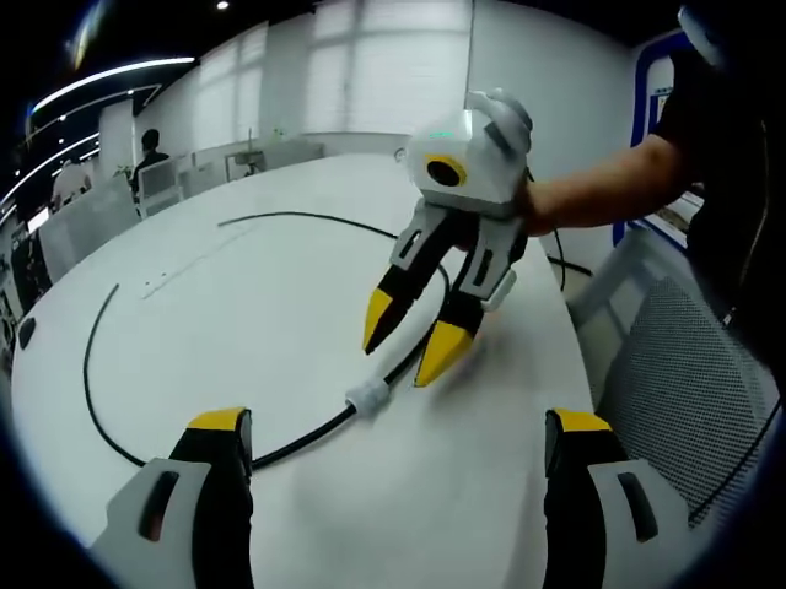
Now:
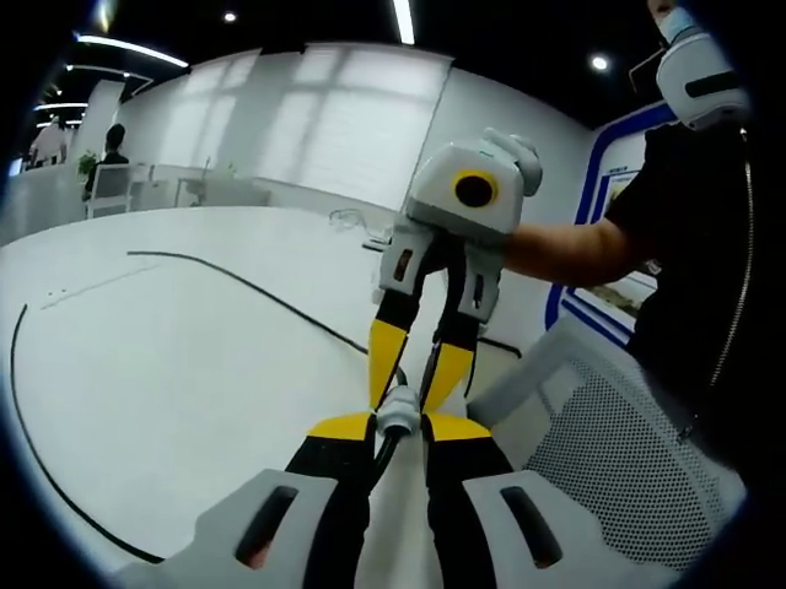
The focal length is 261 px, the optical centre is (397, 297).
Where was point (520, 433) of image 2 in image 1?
[608, 322]
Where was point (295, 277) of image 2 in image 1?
[391, 211]
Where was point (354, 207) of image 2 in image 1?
hidden
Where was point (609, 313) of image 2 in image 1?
[673, 236]
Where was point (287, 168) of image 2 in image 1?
[335, 119]
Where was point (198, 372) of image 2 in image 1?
[343, 297]
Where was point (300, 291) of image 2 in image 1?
[401, 221]
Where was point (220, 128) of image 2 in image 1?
[252, 99]
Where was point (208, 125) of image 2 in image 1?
[238, 101]
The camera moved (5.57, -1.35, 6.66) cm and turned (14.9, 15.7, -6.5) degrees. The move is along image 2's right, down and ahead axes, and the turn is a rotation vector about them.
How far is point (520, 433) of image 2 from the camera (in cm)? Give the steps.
Match in image 1: (608, 322)
Lens distortion: too large to triangulate
Estimated depth ≈ 22.3 cm
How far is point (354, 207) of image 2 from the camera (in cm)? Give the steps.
Match in image 1: hidden, so can't triangulate
Estimated depth ≈ 239.6 cm
